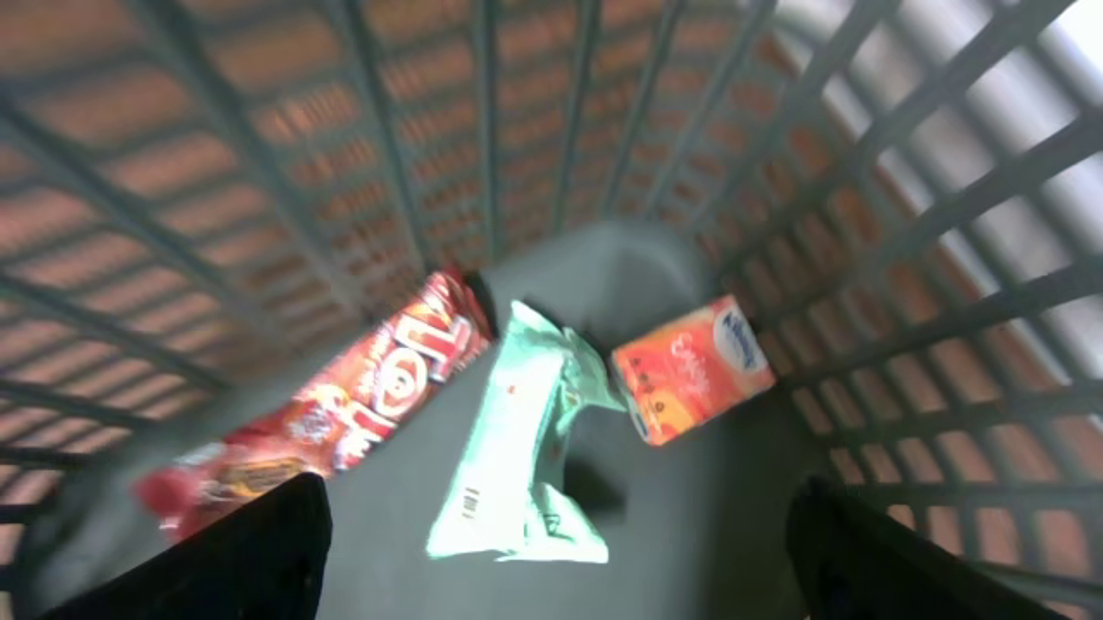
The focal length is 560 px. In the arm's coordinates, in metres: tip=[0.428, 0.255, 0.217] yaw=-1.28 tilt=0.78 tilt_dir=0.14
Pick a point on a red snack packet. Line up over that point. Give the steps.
Red snack packet: at (319, 433)
Going straight down, the gripper lands at: (498, 498)
Offset right in the image ≈ -0.082 m
Offset up in the image ≈ 0.028 m
Image right, in the arm's axes = (cos(yaw), sin(yaw)) = (cos(-1.28), sin(-1.28)) = (0.287, -0.958)
Image up, in the arm's axes = (-sin(yaw), cos(yaw)) = (0.958, 0.287)
Move = offset right × image right + offset up × image up = -0.082 × (0.287, -0.958) + 0.028 × (0.958, 0.287) = (0.003, 0.087) m
Target = tip + move = (0.428, 0.255) + (0.003, 0.087) = (0.431, 0.342) m
Length of the move = √(0.003² + 0.087²) = 0.087 m
Lined up already (within 0.02 m)? 0.087 ≥ 0.02, so no
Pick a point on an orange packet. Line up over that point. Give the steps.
Orange packet: at (695, 367)
Going straight down, the gripper lands at: (498, 498)
Offset right in the image ≈ 0.095 m
Offset up in the image ≈ 0.062 m
Image right, in the arm's axes = (cos(yaw), sin(yaw)) = (cos(-1.28), sin(-1.28)) = (0.287, -0.958)
Image up, in the arm's axes = (-sin(yaw), cos(yaw)) = (0.958, 0.287)
Move = offset right × image right + offset up × image up = 0.095 × (0.287, -0.958) + 0.062 × (0.958, 0.287) = (0.087, -0.073) m
Target = tip + move = (0.428, 0.255) + (0.087, -0.073) = (0.515, 0.182) m
Length of the move = √(0.087² + (-0.073)²) = 0.114 m
Lined up already (within 0.02 m)? 0.114 ≥ 0.02, so no
